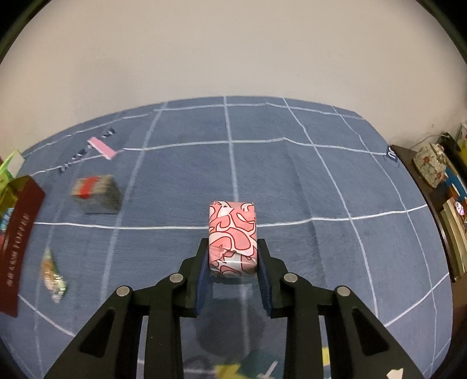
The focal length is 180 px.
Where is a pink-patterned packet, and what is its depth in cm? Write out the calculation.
Location: (232, 238)
Endpoints: (208, 239), (256, 239)
Size in the image = 256 − 208 = 48 px
Real size ≈ 2.9 cm
Distance = focal length × real size / size in the image = 180 × 2.9 / 48 = 10.9 cm
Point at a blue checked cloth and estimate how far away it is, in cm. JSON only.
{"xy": [292, 181], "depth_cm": 19.4}
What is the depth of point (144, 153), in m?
0.223
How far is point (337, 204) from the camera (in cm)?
17.5
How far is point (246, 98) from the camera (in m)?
0.325
